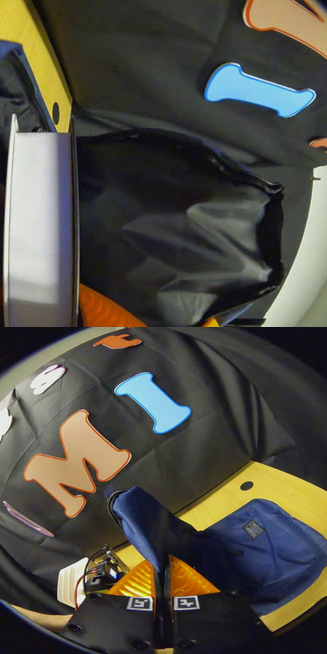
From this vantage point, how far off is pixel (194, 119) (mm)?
~649 mm

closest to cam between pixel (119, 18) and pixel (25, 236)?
Pixel (25, 236)

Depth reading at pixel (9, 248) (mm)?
~78 mm

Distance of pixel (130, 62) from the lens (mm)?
~414 mm

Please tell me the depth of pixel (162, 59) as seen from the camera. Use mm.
~409 mm

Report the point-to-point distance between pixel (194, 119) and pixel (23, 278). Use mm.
~623 mm

